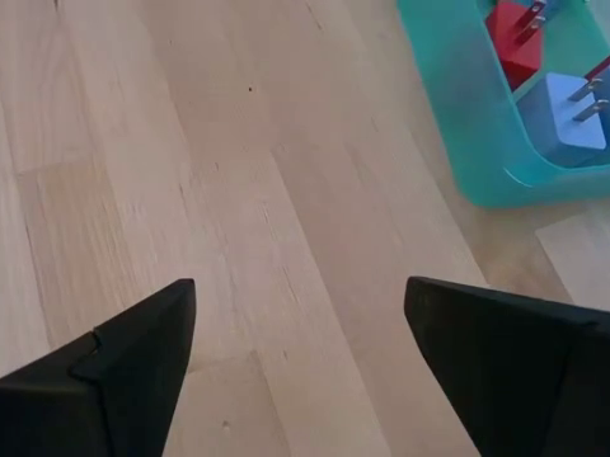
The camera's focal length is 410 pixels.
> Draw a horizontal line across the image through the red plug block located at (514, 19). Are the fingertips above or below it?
The fingertips appear below the red plug block located at (514, 19) in the image.
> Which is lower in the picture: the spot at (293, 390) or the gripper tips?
In the picture, the spot at (293, 390) appears lower than the gripper tips.
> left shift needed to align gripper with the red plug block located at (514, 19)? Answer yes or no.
no
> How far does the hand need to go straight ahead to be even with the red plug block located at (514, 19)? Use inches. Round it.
Looks like 7 in.
